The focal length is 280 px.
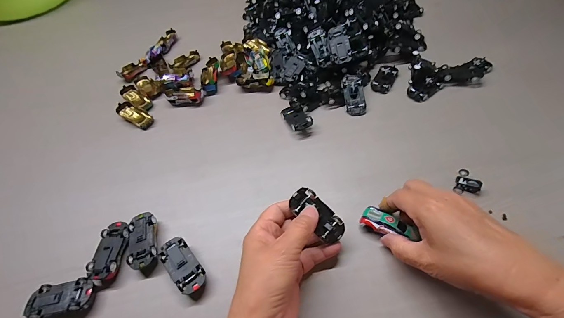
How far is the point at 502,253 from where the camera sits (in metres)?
0.209

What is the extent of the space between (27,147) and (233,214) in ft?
2.597

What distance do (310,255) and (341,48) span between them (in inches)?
12.54

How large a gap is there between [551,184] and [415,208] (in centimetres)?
25.1

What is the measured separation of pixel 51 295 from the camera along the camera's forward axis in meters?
0.297

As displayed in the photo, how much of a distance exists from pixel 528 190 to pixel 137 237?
1.674ft

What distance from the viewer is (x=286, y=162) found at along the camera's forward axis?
39.9cm

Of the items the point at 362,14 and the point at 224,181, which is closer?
the point at 224,181

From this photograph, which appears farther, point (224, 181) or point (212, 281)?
point (224, 181)

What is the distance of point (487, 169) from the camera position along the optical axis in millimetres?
433

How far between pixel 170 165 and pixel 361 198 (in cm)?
27.5

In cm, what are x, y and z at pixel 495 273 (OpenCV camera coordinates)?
(15.4, 8.2, 20.3)

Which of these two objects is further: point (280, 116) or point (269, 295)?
point (280, 116)

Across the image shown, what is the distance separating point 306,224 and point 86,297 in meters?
0.245

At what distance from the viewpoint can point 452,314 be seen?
26.4 cm

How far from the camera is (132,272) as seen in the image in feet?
1.034

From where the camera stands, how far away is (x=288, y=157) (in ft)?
1.319

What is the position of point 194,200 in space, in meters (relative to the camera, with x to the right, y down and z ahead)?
(-0.117, 0.055, 0.375)

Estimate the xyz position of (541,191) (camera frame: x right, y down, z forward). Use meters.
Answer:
(0.343, 0.042, 0.371)

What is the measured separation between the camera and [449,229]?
232 millimetres

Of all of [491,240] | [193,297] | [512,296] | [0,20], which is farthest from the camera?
[0,20]

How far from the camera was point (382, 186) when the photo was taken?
349 millimetres

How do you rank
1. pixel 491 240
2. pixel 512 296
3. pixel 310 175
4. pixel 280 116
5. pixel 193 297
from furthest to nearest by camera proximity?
pixel 280 116 > pixel 310 175 > pixel 193 297 > pixel 491 240 > pixel 512 296
